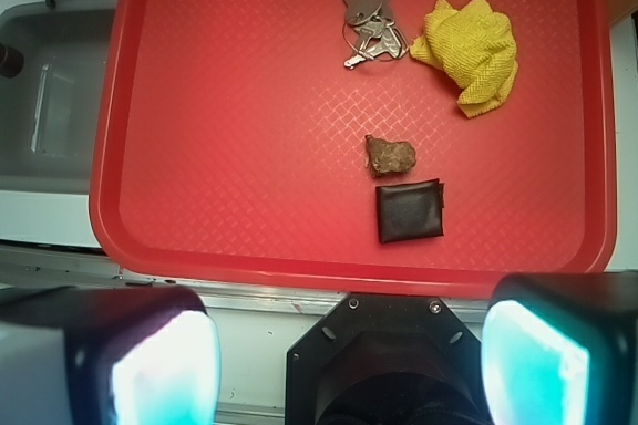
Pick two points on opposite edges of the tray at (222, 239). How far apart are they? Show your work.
Actual span ≈ 41.4 cm
Edge pixels: (103, 94), (613, 120)
Span in pixels = √((613 − 103)² + (120 − 94)²) = 511 px
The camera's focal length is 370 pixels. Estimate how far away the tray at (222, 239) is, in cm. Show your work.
Distance = focal length × actual span ÷ span in pixels = 370 × 41.4 ÷ 511 = 30.0 cm
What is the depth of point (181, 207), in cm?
29.6
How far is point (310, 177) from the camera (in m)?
0.29
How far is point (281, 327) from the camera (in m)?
0.29
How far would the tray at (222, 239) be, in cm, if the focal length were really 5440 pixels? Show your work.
Distance = focal length × actual span ÷ span in pixels = 5440 × 41.4 ÷ 511 = 440.7 cm
